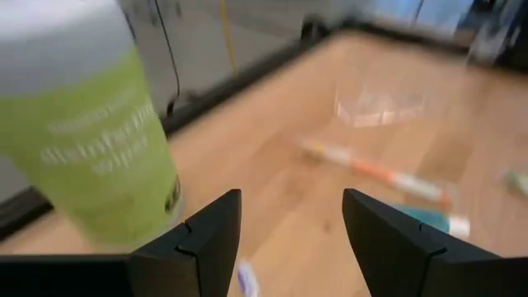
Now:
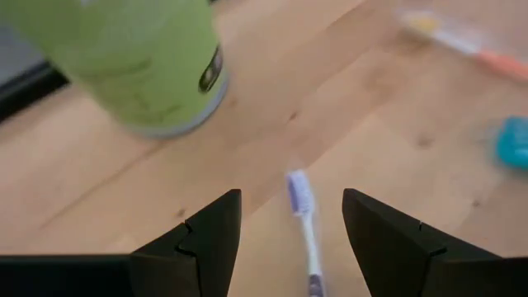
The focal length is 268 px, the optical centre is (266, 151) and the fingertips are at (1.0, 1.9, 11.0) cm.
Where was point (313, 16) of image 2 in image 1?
[242, 148]
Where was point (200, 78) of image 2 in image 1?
[166, 202]
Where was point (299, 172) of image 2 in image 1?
[244, 263]
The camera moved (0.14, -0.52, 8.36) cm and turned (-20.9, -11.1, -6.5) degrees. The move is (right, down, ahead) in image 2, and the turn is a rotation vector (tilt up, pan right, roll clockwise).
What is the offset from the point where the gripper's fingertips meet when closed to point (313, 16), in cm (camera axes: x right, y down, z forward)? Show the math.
Same point in image 1: (242, 148)
Lens distortion: small
Without the rotation = (242, 148) rotated by (20.9, 11.1, 6.5) degrees = (301, 45)
Parallax in y = 45 - 16 = 29 px
Pixels from centre = 45 - 151 = -106 px
Depth = (focal length · move down - pixels from centre · move ahead) / parallax = (268 · (-0.52) - (-106) · 8.36) / 29 = (-139.36 - (-886.16)) / 29 = 746.8 / 29 = 25.8 cm
Right of the camera = (x - centre x) · depth / focal length = (313 - 266) · 25.8 / 268 = 4.5 cm
Down from the camera = (y - centre y) · depth / focal length = (16 - 151) · 25.8 / 268 = -13.0 cm
Offset = (right, down, depth) - fingertips = (4.5, -13.0, 25.8) - (1.0, 1.9, 11.0) = (3.5, -14.9, 14.8) cm
Between the fingers? no
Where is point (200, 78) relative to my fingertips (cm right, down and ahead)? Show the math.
Same point in image 1: (166, 202)
Lens distortion: small
Without the rotation = (166, 202) rotated by (20.9, 11.1, 6.5) degrees = (223, 95)
Parallax in x = 223 - 200 = 23 px
Pixels from centre = 223 - 266 = -43 px
Depth = (focal length · move right - pixels from centre · move ahead) / parallax = (268 · 0.14 - (-43) · 8.36) / 23 = (37.52 - (-359.48)) / 23 = 397 / 23 = 17.3 cm
Right of the camera = (x - centre x) · depth / focal length = (200 - 266) · 17.3 / 268 = -4.3 cm
Down from the camera = (y - centre y) · depth / focal length = (78 - 151) · 17.3 / 268 = -4.7 cm
Offset = (right, down, depth) - fingertips = (-4.3, -4.7, 17.3) - (1.0, 1.9, 11.0) = (-5.3, -6.6, 6.3) cm
Between the fingers? no
